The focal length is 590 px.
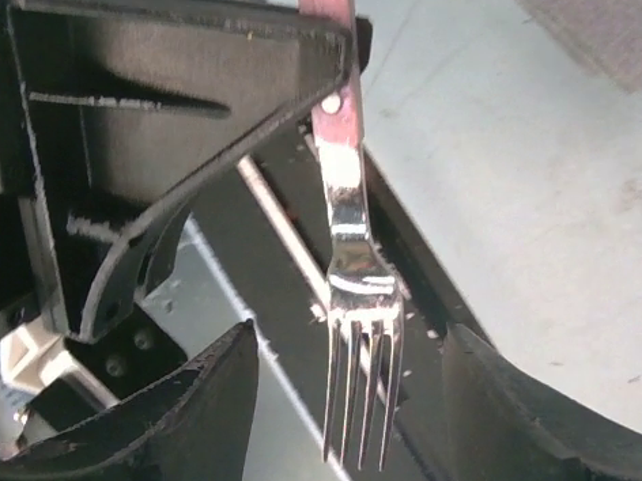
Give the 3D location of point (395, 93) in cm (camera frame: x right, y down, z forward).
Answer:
(4.2, -8.3, 33.3)

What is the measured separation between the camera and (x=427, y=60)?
1.044ft

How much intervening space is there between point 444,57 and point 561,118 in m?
0.070

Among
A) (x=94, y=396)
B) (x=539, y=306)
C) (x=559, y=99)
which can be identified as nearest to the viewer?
(x=94, y=396)

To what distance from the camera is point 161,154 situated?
0.523 ft

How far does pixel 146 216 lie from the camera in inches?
6.36

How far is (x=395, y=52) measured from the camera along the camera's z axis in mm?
328

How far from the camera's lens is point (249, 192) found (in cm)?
40.3

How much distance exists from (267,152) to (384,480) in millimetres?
233

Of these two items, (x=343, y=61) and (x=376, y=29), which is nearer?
(x=343, y=61)

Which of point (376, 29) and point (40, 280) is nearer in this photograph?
point (40, 280)

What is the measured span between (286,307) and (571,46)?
0.237 m

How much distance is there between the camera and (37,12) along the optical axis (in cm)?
14.4

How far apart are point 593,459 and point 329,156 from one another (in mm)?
102

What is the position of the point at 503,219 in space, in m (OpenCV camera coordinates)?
(0.099, -0.011, 0.313)

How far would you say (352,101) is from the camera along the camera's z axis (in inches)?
5.62

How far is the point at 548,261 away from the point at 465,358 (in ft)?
0.681

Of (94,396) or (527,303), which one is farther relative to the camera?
(527,303)

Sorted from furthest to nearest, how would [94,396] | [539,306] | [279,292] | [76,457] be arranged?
[279,292], [539,306], [94,396], [76,457]

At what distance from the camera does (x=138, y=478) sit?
0.069 metres

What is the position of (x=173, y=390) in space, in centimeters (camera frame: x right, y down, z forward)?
(-2.5, 2.5, 9.9)

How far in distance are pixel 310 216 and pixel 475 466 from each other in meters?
0.279

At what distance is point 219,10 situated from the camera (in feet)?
0.456
